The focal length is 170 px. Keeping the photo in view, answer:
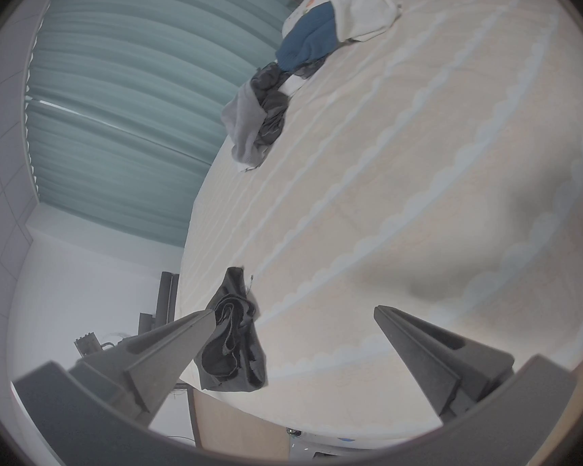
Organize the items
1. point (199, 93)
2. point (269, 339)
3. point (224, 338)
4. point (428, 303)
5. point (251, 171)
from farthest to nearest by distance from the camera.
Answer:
point (199, 93), point (251, 171), point (224, 338), point (269, 339), point (428, 303)

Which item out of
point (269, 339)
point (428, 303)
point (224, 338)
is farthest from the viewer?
point (224, 338)

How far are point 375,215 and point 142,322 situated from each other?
2.677 m

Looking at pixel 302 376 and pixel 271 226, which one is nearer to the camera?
pixel 302 376

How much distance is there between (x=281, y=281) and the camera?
22.8 cm

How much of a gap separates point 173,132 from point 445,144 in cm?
183.3

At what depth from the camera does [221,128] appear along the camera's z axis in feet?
4.378

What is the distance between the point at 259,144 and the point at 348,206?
30.2 cm

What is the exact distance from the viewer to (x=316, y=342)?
15.8 centimetres

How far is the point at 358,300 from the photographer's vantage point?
13.9 cm

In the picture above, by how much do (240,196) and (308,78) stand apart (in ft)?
1.127

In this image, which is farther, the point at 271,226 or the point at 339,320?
the point at 271,226

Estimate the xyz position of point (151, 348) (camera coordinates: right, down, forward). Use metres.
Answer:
(-0.050, 0.042, 0.045)

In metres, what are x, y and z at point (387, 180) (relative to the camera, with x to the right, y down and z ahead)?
(0.087, -0.046, 0.142)

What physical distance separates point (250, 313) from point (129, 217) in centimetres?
257.2

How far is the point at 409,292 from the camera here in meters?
0.108

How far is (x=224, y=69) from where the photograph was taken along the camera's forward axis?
96.3 cm

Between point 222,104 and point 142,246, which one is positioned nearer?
point 222,104

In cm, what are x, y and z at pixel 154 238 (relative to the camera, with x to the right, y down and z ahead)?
(-204.3, 9.8, 220.4)

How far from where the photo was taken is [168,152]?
1.365m

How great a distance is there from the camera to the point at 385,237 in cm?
13.5

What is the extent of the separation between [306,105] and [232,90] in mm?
1306

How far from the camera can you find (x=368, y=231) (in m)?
0.148
